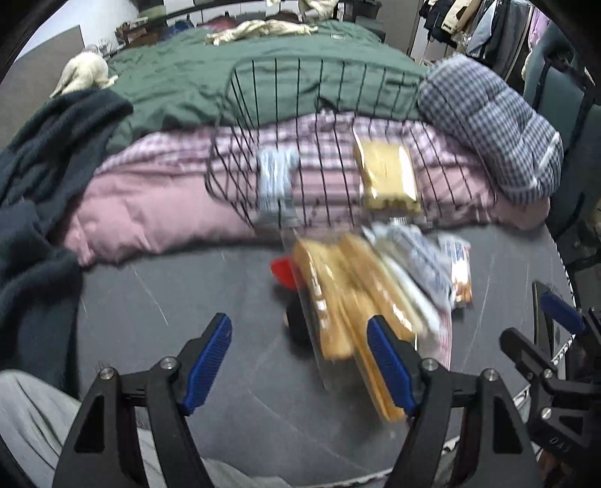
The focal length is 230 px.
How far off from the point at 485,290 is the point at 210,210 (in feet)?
1.31

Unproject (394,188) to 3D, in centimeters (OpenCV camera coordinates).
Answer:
(12.3, -8.2, 26.8)

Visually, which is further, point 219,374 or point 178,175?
point 178,175

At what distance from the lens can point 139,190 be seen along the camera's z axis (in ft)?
0.87

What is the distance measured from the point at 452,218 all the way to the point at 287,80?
367mm

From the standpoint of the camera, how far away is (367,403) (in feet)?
0.68

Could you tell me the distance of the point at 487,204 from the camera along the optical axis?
288 millimetres

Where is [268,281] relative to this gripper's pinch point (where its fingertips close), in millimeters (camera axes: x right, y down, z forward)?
(-34, -2, 134)

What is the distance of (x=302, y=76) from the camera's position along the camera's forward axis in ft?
1.15

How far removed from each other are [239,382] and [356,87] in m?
0.51

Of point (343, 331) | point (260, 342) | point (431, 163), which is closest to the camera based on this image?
point (343, 331)

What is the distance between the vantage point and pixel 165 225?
0.26 meters

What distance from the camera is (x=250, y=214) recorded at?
276 mm

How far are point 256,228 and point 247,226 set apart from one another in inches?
0.45

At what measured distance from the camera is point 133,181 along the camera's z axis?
260mm

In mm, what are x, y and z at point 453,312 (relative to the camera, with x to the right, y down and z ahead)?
(206, 80, 248)

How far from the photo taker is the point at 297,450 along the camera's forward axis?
181 millimetres

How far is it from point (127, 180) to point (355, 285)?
332 millimetres

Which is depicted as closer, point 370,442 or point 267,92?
point 370,442

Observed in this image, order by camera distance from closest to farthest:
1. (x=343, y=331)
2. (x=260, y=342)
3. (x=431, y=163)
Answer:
1. (x=343, y=331)
2. (x=260, y=342)
3. (x=431, y=163)

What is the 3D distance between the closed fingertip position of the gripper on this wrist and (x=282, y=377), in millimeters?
132

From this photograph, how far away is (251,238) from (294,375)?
0.17m

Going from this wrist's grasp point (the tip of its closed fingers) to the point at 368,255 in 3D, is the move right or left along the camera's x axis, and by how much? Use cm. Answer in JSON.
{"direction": "right", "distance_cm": 6.6}

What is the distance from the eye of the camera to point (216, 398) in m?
0.20

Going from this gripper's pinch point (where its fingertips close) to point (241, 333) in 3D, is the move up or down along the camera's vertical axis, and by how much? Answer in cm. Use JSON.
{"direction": "down", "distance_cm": 5.4}

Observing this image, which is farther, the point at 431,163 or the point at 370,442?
the point at 431,163

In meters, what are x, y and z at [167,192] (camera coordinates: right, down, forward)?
(-0.180, -0.083, 0.275)
